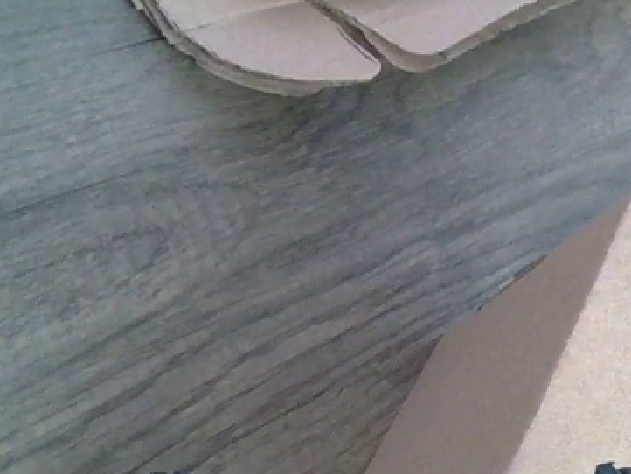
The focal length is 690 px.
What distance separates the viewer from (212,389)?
0.757 feet

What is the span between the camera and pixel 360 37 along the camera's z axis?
0.879 feet

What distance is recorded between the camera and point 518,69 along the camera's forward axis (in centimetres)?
31.0

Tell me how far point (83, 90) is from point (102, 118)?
0.012 meters

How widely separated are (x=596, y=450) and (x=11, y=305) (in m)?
0.177

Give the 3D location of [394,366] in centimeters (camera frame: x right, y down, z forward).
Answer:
(2.9, 4.8, 25.3)

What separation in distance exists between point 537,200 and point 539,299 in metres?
0.147

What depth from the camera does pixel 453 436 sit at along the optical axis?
0.157m

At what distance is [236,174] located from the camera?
25.4 cm

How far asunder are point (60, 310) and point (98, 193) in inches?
1.61

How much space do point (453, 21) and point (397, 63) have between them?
0.092 ft

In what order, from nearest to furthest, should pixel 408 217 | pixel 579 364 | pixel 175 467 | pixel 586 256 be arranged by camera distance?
pixel 579 364 < pixel 586 256 < pixel 175 467 < pixel 408 217

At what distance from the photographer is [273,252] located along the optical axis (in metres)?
0.250

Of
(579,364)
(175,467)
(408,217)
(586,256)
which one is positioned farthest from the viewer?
(408,217)

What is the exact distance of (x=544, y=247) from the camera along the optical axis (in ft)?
0.946

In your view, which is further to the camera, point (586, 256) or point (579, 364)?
point (586, 256)

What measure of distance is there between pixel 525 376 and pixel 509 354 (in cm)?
2.0

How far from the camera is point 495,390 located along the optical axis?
148mm

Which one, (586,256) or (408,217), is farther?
(408,217)

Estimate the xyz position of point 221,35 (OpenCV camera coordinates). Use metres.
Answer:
(-0.033, -0.070, 0.248)

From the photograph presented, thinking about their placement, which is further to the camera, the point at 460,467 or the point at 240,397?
the point at 240,397

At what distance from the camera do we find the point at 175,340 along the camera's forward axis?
232mm

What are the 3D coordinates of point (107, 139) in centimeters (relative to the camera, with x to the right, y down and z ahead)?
(-7.0, -3.3, 24.3)
